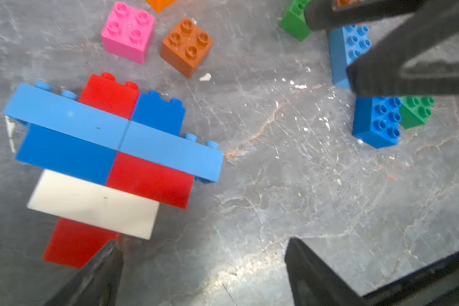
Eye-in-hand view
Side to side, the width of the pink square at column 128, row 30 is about 33 mm.
